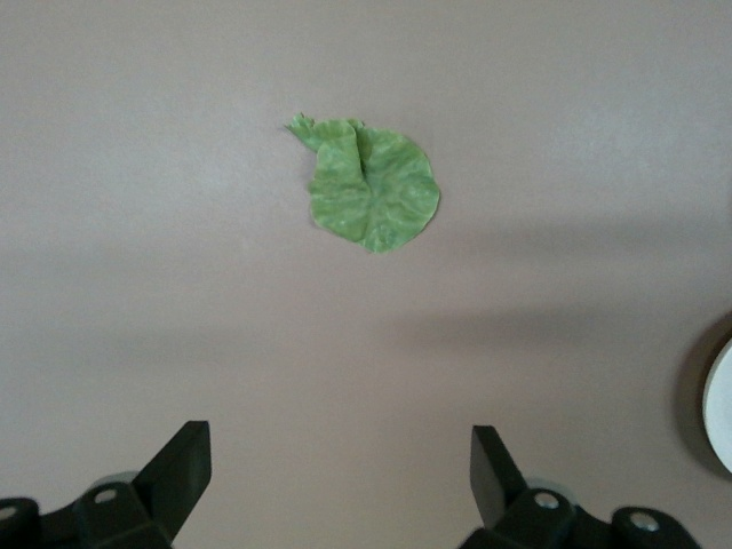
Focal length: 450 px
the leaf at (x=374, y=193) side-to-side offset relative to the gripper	Right 1.4 centimetres
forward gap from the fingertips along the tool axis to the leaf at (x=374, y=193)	24.2 centimetres
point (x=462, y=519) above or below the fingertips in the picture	Below
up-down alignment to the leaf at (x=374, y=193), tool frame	Up 11.8 centimetres
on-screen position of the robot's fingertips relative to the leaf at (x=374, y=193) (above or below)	Below
